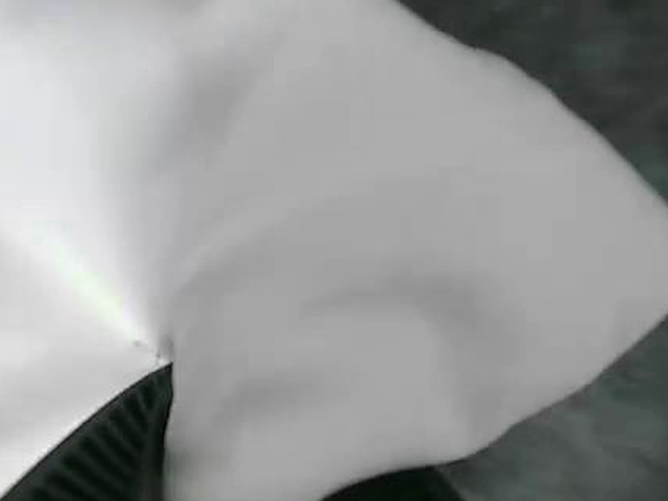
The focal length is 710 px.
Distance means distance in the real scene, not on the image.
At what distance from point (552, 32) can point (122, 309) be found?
99 millimetres

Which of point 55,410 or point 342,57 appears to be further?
point 55,410

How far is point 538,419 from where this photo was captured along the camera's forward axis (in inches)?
6.23

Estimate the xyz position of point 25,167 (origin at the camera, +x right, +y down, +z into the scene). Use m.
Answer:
(-0.061, -0.016, 0.137)

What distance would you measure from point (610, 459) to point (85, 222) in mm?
126

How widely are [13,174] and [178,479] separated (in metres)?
0.07

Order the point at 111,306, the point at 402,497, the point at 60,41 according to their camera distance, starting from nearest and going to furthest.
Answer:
the point at 402,497 < the point at 60,41 < the point at 111,306

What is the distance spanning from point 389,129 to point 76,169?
61 mm

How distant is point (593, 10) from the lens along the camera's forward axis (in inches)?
4.81

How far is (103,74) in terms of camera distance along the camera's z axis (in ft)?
0.42

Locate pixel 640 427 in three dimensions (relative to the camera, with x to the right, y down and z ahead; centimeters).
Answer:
(6.7, 3.9, 16.0)

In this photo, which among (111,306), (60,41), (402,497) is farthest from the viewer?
(111,306)

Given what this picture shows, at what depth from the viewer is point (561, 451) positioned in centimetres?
16.2

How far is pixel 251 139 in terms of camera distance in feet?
0.44

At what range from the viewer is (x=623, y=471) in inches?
6.50

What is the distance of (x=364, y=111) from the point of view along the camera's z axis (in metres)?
0.13

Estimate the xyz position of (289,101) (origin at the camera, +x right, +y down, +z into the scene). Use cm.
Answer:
(-0.8, -2.8, 13.2)

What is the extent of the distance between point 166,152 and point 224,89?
0.055 feet

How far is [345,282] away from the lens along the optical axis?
138mm

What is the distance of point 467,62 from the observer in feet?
0.43

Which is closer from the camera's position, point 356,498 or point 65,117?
point 356,498

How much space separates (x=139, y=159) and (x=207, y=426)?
0.172 feet
